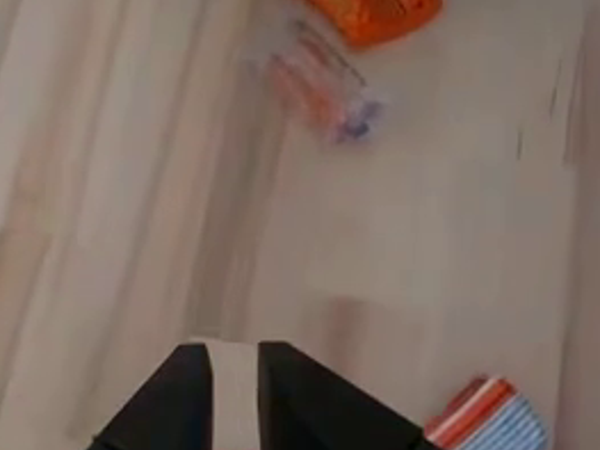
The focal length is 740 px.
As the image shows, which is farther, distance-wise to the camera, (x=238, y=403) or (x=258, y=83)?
(x=258, y=83)

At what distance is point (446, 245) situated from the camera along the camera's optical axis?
0.985 feet

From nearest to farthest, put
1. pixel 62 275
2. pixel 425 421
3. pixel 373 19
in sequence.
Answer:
pixel 425 421 → pixel 62 275 → pixel 373 19

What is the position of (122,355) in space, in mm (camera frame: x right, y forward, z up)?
(-72, 291, -53)

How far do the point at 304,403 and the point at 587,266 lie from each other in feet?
0.769

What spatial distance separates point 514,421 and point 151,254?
14.9cm

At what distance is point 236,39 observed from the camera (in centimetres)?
33.8

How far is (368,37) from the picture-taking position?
0.329 m

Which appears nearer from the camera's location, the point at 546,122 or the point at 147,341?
the point at 147,341

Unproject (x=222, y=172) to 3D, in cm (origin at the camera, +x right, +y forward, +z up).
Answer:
(-3.4, 31.6, 2.2)

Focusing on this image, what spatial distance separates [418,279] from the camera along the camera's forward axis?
0.296 m

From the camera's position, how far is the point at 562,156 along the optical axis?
310mm

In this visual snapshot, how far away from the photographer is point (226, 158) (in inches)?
12.53

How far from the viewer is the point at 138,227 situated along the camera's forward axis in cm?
31.0

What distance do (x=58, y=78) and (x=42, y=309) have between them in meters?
0.112

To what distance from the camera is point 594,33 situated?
12.92 inches

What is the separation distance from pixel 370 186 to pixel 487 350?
0.077m

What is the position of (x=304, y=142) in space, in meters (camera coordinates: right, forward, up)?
(0.000, 0.319, 0.034)

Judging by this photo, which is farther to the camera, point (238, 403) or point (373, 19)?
point (373, 19)

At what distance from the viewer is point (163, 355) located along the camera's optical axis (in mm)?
290

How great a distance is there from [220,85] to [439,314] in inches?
5.32

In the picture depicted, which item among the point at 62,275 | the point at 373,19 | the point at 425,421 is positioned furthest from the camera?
the point at 373,19

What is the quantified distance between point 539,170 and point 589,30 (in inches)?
2.57
